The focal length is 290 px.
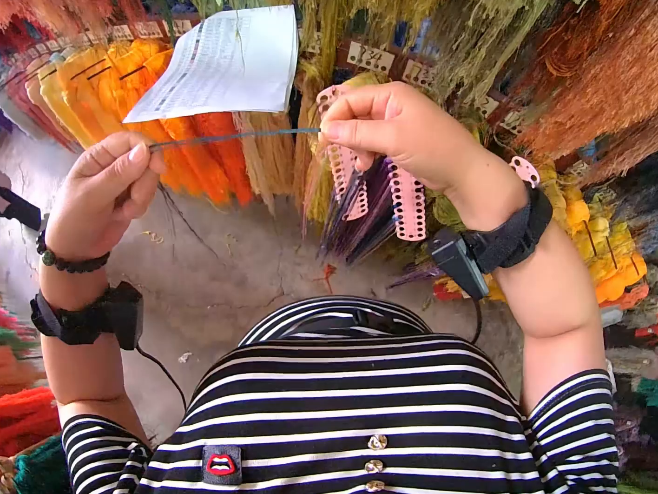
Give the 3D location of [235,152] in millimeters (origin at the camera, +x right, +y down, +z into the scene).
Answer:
(-247, -251, 699)

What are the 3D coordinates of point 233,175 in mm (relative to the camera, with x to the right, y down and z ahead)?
(-288, -214, 810)

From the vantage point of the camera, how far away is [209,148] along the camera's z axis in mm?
661

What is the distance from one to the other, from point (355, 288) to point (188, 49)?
1.236 metres

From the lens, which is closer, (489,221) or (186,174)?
(489,221)

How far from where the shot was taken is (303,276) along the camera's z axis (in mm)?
1380

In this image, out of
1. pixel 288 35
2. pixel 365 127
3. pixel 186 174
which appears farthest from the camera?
pixel 186 174

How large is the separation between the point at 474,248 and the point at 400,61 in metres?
0.359

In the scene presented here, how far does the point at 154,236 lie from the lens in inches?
55.04

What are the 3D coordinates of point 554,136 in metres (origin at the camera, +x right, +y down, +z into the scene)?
(0.353, -0.168, 0.315)

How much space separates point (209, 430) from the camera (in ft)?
0.557

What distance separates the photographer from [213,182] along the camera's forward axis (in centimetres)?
79.5

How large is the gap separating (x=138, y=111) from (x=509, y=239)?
43.3 cm

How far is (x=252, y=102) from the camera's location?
0.301 meters

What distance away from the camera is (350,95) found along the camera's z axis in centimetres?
20.0

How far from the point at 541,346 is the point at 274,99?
16.06 inches

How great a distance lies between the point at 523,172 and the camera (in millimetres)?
375

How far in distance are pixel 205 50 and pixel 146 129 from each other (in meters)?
0.310

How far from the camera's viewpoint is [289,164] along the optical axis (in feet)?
2.451

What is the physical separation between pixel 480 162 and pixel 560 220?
36.3cm

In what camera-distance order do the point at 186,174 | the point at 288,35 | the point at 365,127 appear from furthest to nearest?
1. the point at 186,174
2. the point at 288,35
3. the point at 365,127

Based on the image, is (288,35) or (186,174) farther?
(186,174)
